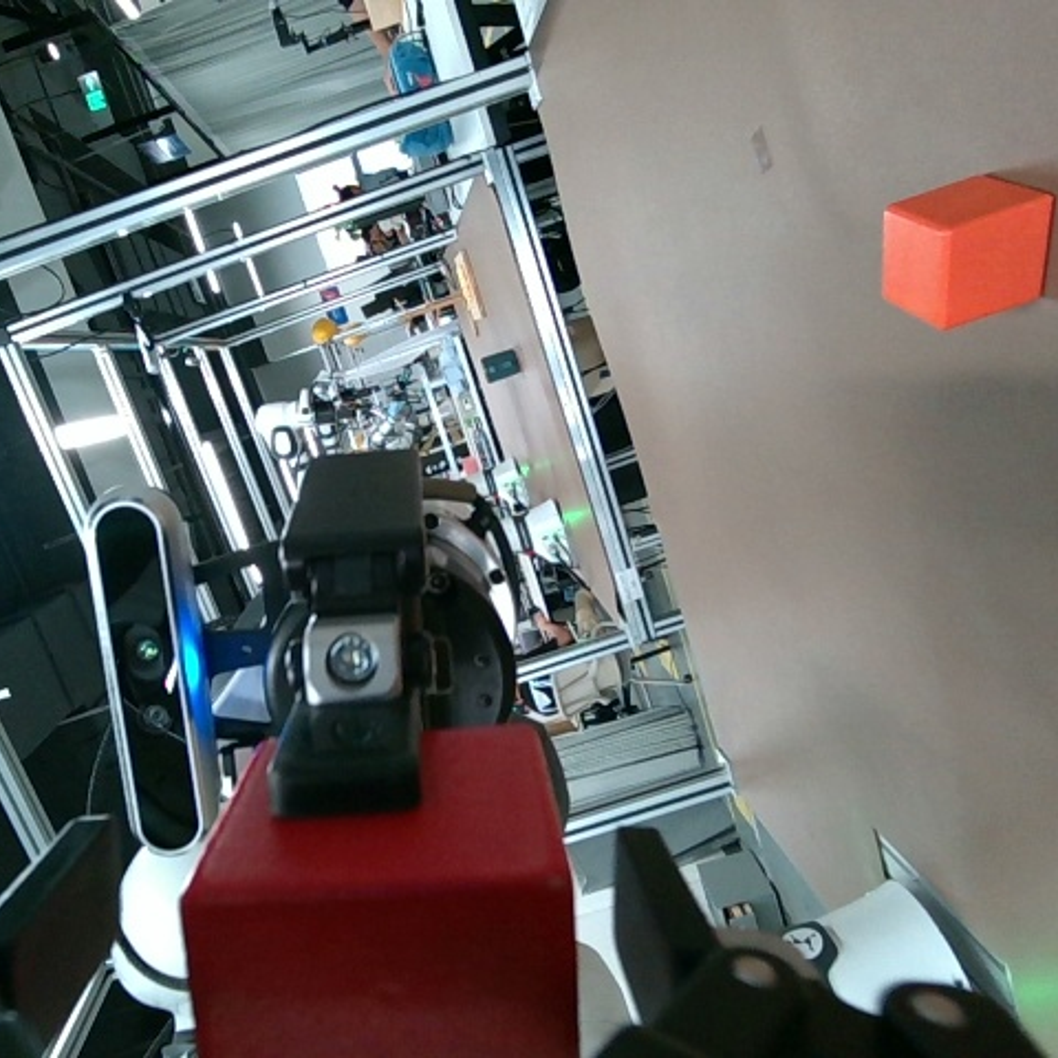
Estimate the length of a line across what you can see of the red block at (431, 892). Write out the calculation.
True size ≈ 6.4 cm
Opposite edges: (188, 892), (569, 892)
Size in pixels = 569 − 188 = 381 px
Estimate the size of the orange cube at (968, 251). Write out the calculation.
True size ≈ 6.7 cm
Opposite edges: (968, 179), (968, 320)
Size in pixels = 320 − 179 = 141 px
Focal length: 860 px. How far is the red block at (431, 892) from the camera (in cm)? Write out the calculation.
Distance from the camera = focal length × true size / size in pixels = 860 × 6.4 / 381 = 14.4 cm
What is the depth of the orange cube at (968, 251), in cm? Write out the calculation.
Distance from the camera = focal length × true size / size in pixels = 860 × 6.7 / 141 = 40.9 cm
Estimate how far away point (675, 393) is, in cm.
103.0
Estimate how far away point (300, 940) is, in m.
0.14
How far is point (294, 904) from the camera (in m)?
0.14
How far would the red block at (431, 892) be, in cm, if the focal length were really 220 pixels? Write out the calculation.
Distance from the camera = focal length × true size / size in pixels = 220 × 6.4 / 381 = 3.7 cm
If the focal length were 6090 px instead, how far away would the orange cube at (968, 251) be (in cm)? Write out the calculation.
Distance from the camera = focal length × true size / size in pixels = 6090 × 6.7 / 141 = 289.4 cm
